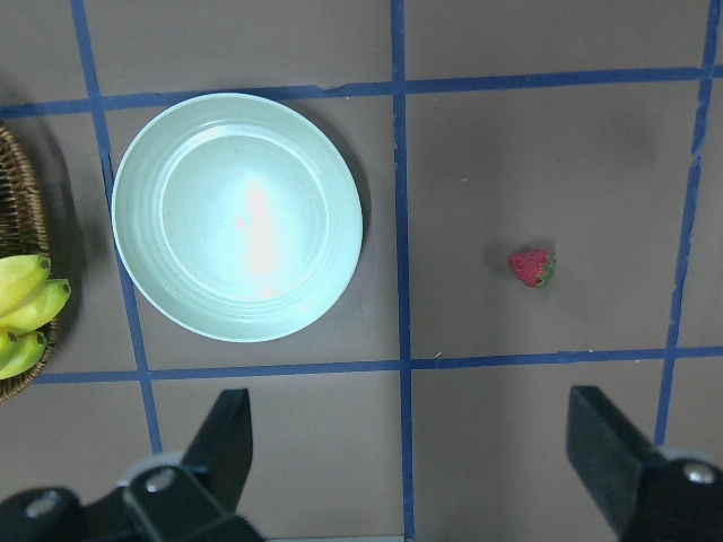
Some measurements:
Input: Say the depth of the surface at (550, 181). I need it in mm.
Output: Looks like 431 millimeters.
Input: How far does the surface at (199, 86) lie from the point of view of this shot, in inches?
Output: Estimated at 16.2 inches.
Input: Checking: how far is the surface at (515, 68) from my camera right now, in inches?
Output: That's 16.0 inches.
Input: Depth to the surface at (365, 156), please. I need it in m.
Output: Roughly 0.426 meters.
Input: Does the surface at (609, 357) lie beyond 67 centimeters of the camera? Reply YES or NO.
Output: NO
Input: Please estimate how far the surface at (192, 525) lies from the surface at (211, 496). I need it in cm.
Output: 2.6 centimeters or so.
